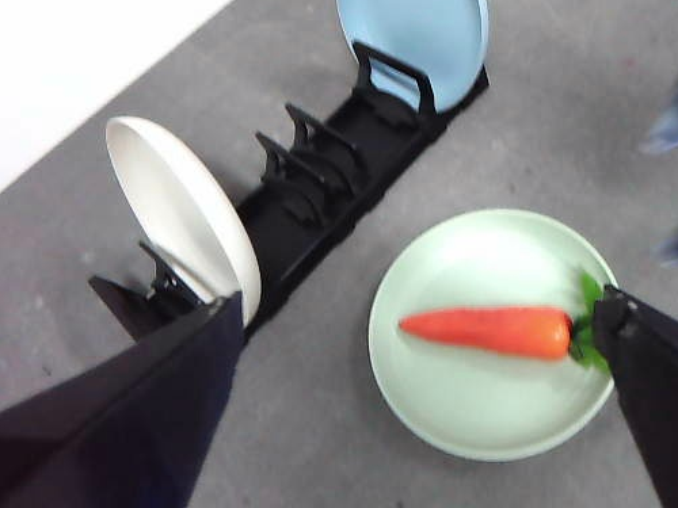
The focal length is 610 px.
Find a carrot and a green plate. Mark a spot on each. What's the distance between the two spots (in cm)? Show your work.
Carrot: pixel (536, 332), depth ≈ 45.2 cm
Green plate: pixel (482, 405), depth ≈ 46.3 cm
Difference in the image plane ≈ 6.9 cm
Depth difference = 46.3 - 45.2 = 1.1 cm
Distance = √(difference in the image plane² + depth difference²) = √(6.9² + 1.1²) = 7.0 cm
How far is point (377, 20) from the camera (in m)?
0.634
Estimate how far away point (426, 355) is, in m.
0.495
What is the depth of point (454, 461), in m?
0.454
